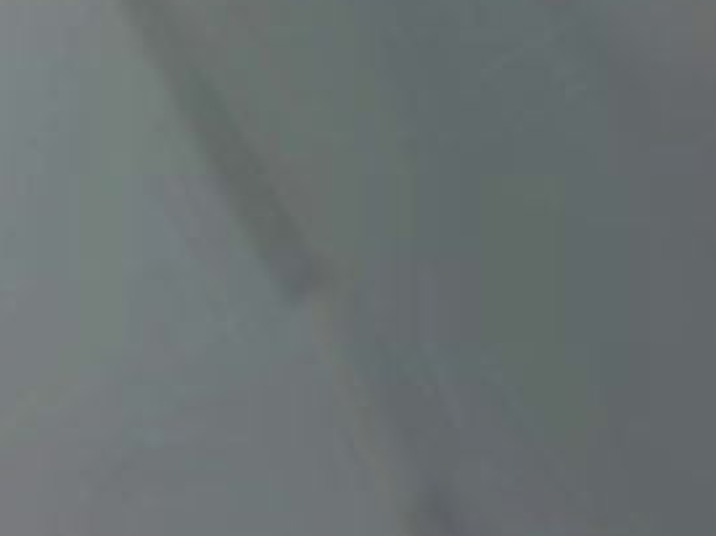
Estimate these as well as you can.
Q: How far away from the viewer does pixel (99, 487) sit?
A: 48.6 centimetres
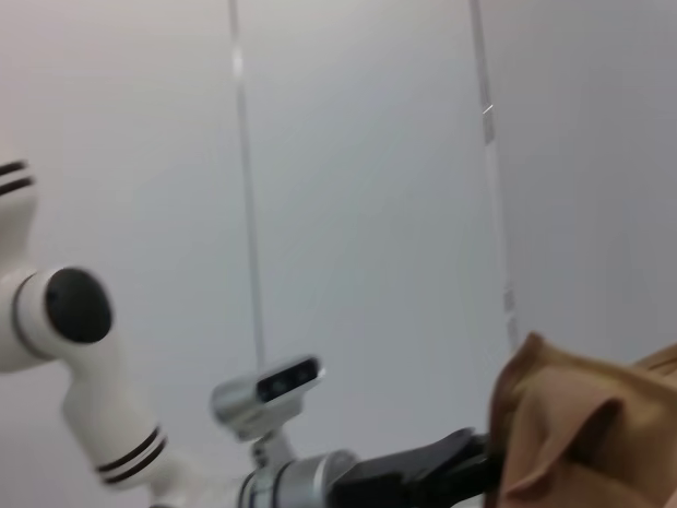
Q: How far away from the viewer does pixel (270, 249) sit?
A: 94.0 centimetres
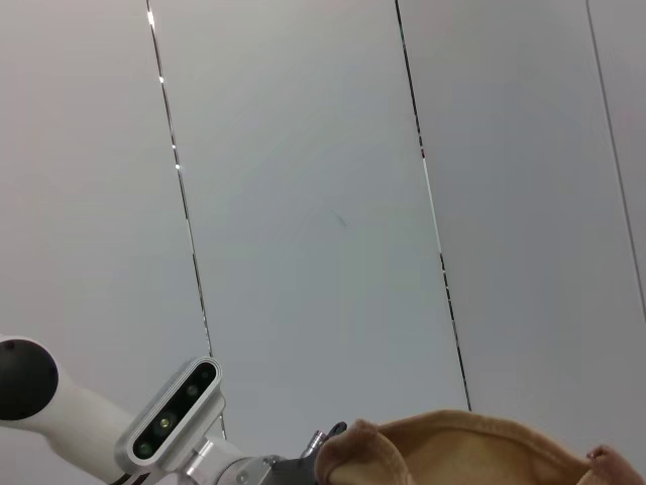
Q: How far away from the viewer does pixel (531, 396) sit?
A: 87.0 centimetres
